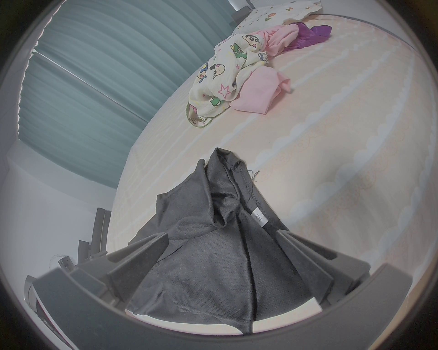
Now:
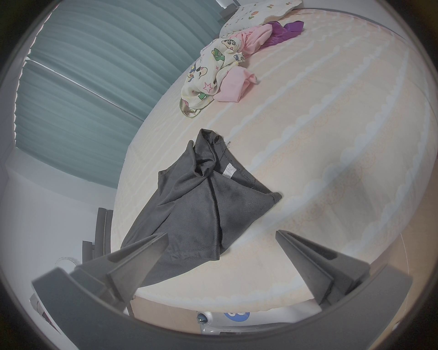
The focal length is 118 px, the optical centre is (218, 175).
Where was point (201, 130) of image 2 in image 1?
[216, 149]
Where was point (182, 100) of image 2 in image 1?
[189, 105]
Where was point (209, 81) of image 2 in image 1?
[226, 83]
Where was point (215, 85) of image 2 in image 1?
[234, 88]
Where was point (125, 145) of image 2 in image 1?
[127, 147]
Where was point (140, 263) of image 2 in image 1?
on the gripper
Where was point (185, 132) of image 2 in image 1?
[191, 145]
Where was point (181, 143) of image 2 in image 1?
[186, 159]
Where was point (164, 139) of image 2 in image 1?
[166, 149]
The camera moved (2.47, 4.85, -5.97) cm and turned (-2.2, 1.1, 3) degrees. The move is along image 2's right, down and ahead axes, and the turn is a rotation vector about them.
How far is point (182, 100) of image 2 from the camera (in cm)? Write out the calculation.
Match in image 1: (189, 105)
Lens distortion: too large to triangulate
Depth ≈ 28.1 cm
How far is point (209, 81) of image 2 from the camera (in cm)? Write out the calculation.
Match in image 1: (226, 83)
Lens distortion: too large to triangulate
Depth ≈ 22.9 cm
